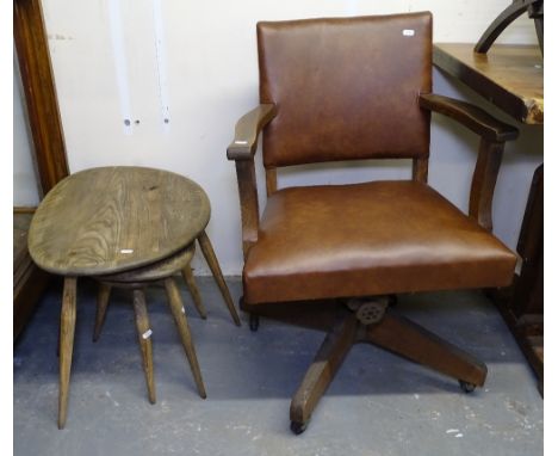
Hey, how wide's the chair backrest, in meters? Answer in JSON.
Answer:
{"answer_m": 0.39}
Hey, how wide's the brown leather swivel desk chair, in meters? Answer in JSON.
Answer:
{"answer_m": 0.56}
How long does the leather seat cushion measure from end to end, in meters? Answer in JSON.
Answer:
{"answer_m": 0.53}
Checking: how far is the chair backrest from my camera right now, in meters? Answer in JSON.
Answer:
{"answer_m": 2.04}
So how far away from us is the brown leather swivel desk chair in this picture, in meters? Answer in JSON.
Answer:
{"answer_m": 1.88}
Estimate depth: the leather seat cushion. (in meters) Answer in JSON.
Answer:
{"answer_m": 1.78}
